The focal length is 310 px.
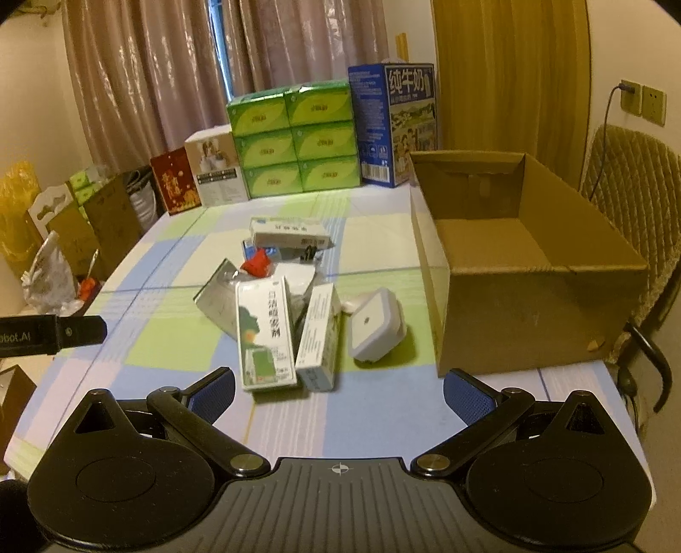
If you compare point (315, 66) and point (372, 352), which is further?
point (315, 66)

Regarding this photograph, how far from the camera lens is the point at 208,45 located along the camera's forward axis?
1.07m

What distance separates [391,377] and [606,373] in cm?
25.6

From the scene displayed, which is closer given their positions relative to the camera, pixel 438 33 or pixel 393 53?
pixel 438 33

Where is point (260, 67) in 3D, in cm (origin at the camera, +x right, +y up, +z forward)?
(-36.4, 105.8, 118.5)

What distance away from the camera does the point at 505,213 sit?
512mm

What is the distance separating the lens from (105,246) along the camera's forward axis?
3.289 ft

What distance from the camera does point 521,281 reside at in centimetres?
21.9

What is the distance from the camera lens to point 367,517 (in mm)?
43

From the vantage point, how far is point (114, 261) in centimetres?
104.6

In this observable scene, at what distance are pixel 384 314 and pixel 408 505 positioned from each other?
26.3 centimetres

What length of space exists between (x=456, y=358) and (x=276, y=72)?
59.12 inches

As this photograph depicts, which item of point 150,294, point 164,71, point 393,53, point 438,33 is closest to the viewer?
point 150,294

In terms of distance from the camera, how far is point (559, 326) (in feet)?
0.81

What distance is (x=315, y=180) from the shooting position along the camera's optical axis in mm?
676

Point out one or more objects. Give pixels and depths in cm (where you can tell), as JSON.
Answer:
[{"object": "blue milk carton", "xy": [394, 123], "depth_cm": 58.4}, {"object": "green-and-white spray box", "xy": [265, 336], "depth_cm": 31.9}, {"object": "dark clip", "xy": [307, 253], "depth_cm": 48.1}, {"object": "long white carton", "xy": [290, 232], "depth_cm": 47.8}, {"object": "cardboard box", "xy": [528, 315], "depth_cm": 23.9}, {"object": "chair", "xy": [630, 179]}]

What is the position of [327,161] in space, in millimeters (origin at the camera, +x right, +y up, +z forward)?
(-25, 284, 646)

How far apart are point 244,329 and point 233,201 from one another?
1.580 ft
